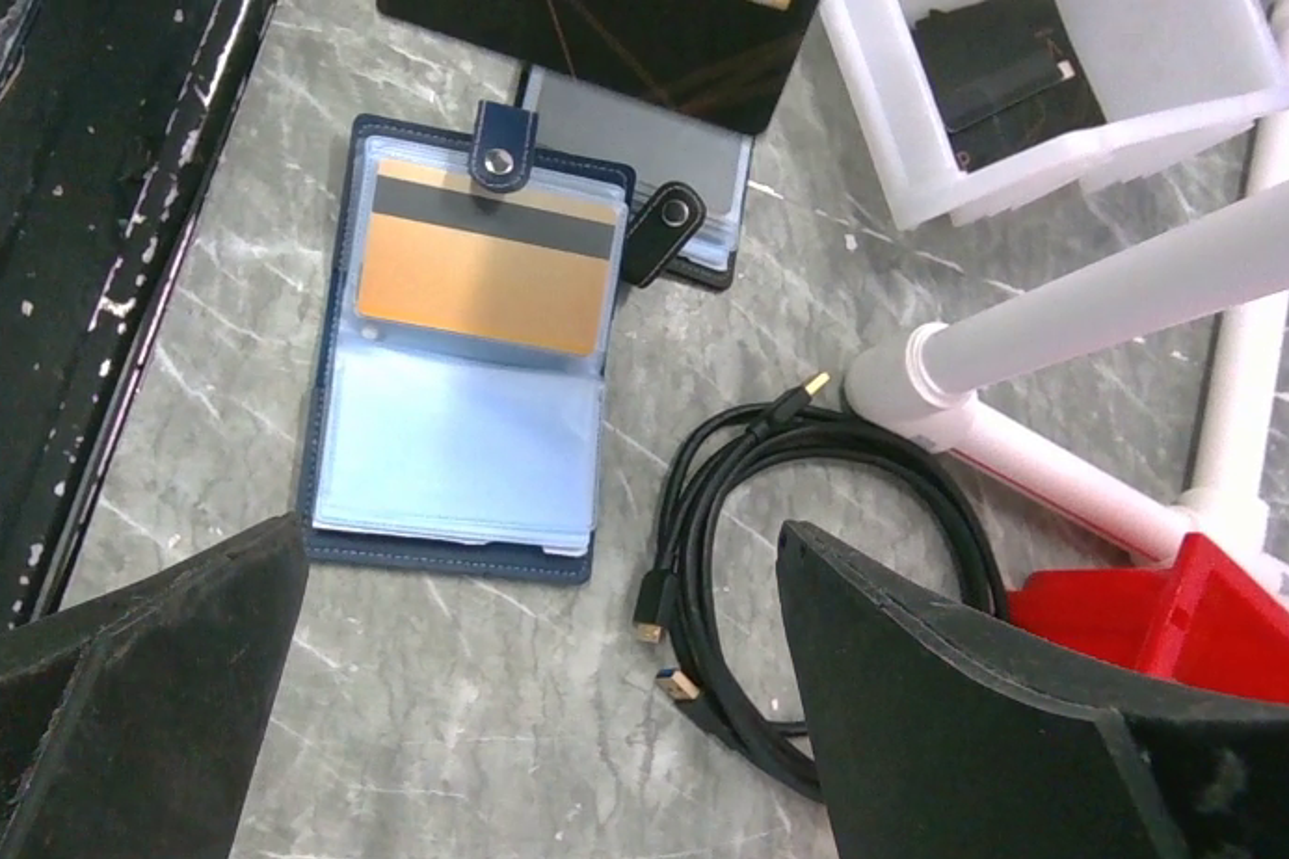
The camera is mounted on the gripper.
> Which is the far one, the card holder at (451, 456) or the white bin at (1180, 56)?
The white bin.
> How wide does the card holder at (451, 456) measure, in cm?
~10.0 centimetres.
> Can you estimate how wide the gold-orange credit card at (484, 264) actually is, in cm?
~5.0 centimetres.
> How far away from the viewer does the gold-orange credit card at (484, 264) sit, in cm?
~28.4 centimetres.
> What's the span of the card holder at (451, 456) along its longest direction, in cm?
~16.2 centimetres.
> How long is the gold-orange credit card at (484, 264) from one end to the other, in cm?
~8.7 centimetres.
